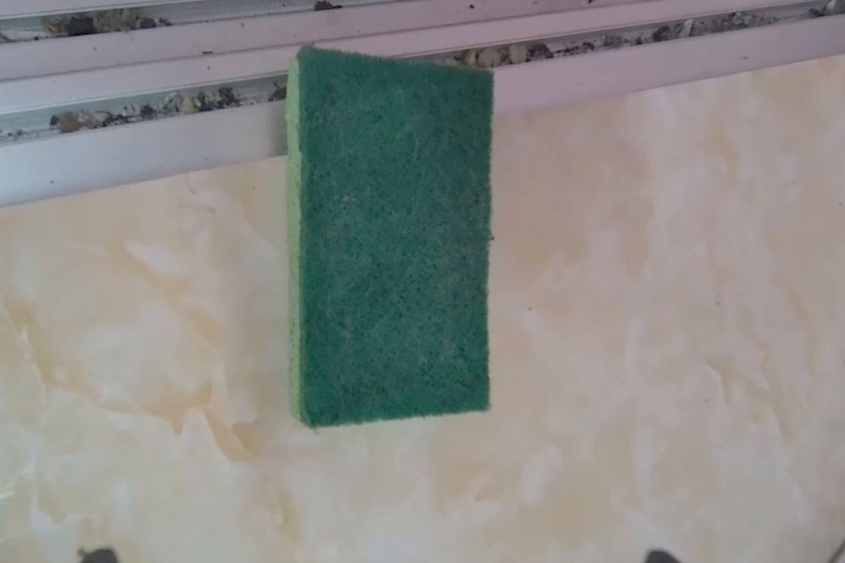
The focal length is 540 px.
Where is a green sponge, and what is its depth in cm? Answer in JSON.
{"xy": [386, 120], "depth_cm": 17.9}
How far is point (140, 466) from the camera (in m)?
0.179
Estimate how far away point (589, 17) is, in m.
0.246
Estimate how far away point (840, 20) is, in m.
0.296
